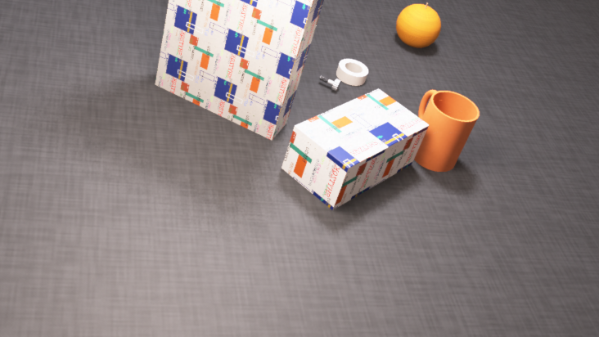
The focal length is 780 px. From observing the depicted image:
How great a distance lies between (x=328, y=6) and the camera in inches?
59.51

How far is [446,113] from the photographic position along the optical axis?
120.6cm

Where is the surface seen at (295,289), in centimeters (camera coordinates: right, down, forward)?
(-0.4, 14.5, 93.5)

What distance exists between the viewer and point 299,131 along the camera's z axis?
1.049 metres

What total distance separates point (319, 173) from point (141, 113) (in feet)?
0.900

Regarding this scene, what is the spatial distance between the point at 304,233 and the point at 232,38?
0.290m

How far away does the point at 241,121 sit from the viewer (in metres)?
1.146

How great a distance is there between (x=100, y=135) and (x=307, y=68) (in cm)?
40.5

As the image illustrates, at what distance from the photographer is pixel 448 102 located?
3.915ft

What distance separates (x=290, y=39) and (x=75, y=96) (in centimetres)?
31.9

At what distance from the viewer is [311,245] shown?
998 mm

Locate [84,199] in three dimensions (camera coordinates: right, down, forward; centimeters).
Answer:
(-26.4, 3.8, 96.1)

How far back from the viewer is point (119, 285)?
874 millimetres

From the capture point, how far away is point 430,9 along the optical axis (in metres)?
1.438

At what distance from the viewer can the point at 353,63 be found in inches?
52.55

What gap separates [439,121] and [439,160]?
68mm

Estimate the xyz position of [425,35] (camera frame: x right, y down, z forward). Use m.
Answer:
(0.233, -0.245, 1.425)
